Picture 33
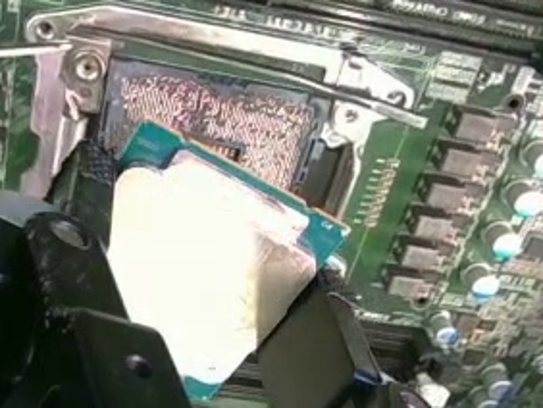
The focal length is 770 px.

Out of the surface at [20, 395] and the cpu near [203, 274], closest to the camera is the surface at [20, 395].
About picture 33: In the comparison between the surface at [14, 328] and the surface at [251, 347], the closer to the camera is the surface at [14, 328].
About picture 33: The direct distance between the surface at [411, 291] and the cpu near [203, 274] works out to 11.1 cm.
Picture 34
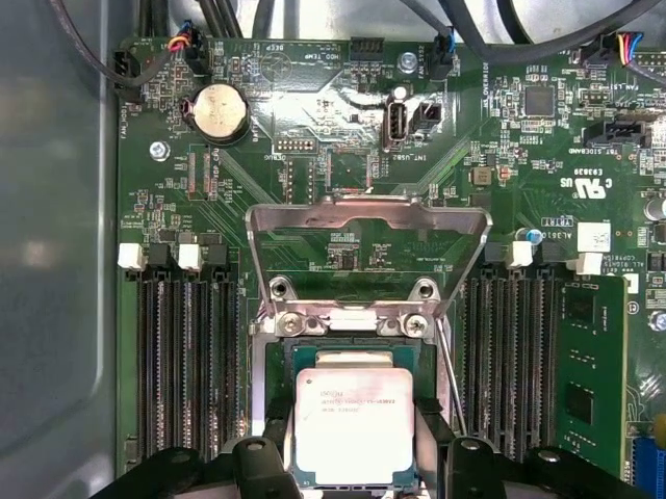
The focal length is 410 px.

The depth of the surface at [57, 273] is 12.7 cm.
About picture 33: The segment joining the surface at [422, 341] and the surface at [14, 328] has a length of 17.3 cm.
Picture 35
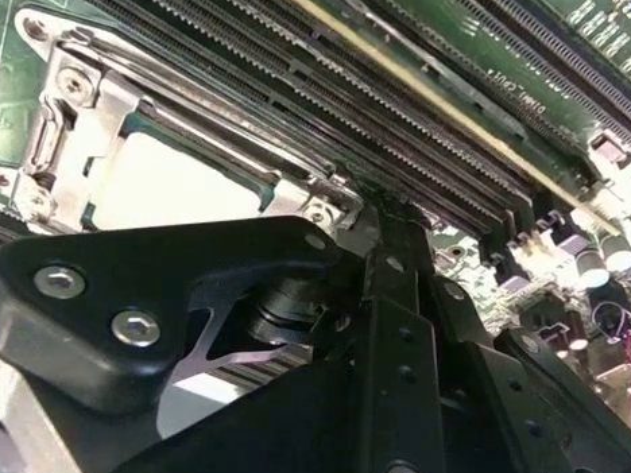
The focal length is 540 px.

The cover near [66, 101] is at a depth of 14.0 cm.
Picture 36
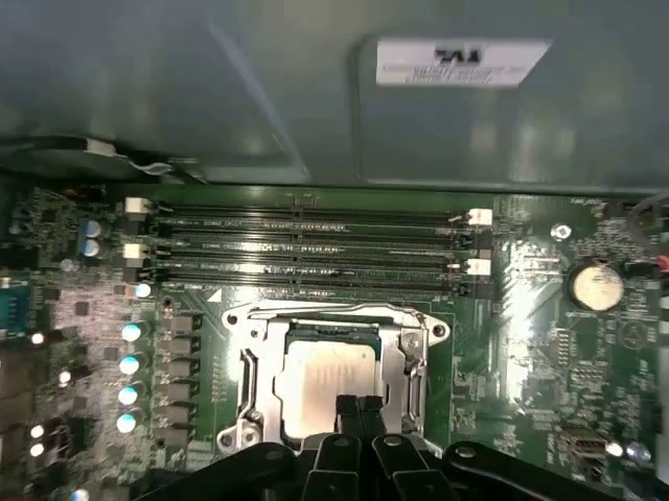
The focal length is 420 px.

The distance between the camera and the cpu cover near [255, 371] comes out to 18.7 cm.
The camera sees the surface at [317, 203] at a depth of 19.1 cm.
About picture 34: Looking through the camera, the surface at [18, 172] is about 10.9 cm away.
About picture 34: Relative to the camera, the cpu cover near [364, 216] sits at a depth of 15.5 cm.
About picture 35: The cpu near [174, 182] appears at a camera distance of 14.9 cm.
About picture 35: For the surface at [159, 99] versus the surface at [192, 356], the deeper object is the surface at [159, 99].
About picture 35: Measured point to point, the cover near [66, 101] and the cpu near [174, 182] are 3.2 cm apart.
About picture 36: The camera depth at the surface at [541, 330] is 18.3 cm.
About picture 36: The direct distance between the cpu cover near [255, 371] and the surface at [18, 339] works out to 11.5 cm.
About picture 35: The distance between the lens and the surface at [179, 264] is 8.7 cm.
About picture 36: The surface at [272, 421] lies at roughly 18.3 cm from the camera.
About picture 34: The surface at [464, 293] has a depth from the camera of 15.9 cm.
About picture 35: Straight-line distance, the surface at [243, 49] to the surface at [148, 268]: 6.4 cm.
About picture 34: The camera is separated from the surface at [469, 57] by 15.9 cm.
